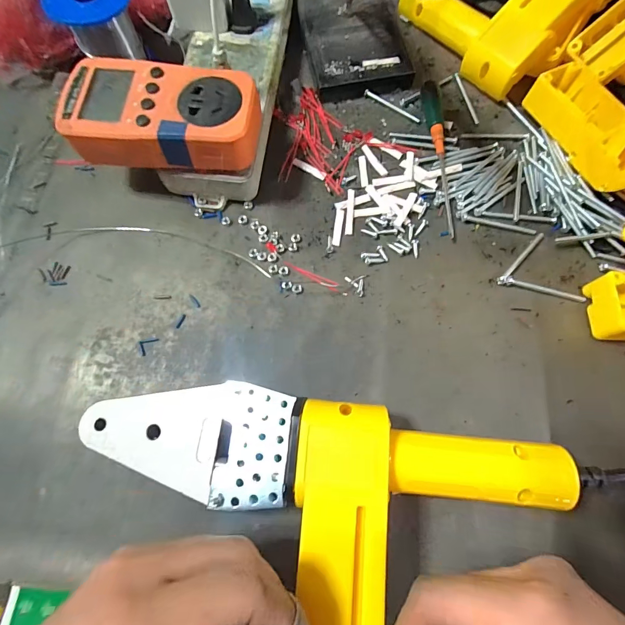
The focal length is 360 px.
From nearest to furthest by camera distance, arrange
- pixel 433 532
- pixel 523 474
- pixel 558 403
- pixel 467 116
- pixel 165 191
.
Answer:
1. pixel 523 474
2. pixel 433 532
3. pixel 558 403
4. pixel 165 191
5. pixel 467 116

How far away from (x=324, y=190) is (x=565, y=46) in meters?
0.23

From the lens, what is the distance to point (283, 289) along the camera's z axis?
26.6 centimetres

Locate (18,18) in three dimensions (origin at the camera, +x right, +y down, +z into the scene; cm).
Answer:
(-24.2, -24.2, 29.5)

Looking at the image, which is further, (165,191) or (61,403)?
(165,191)

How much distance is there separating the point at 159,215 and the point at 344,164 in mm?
156

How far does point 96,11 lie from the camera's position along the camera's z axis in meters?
0.28

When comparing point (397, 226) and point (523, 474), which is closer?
point (523, 474)

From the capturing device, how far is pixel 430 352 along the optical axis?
0.828 feet

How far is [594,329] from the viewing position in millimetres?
253

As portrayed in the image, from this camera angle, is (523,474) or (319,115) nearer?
(523,474)

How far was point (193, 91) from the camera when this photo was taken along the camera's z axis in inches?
9.40

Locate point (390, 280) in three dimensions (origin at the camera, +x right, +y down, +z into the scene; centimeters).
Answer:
(5.9, -2.4, 26.9)

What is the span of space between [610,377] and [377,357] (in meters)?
0.16

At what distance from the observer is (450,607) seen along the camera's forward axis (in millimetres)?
134

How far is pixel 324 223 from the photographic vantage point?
0.934 ft

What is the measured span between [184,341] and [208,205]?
11.0cm

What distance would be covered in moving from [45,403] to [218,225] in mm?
172

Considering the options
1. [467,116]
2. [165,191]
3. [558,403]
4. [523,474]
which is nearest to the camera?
[523,474]

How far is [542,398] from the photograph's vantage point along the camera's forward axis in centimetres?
24.3

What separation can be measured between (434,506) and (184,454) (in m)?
0.16

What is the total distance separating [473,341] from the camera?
0.838ft

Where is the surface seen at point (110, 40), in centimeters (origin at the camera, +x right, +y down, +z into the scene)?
(-16.9, -22.8, 30.0)
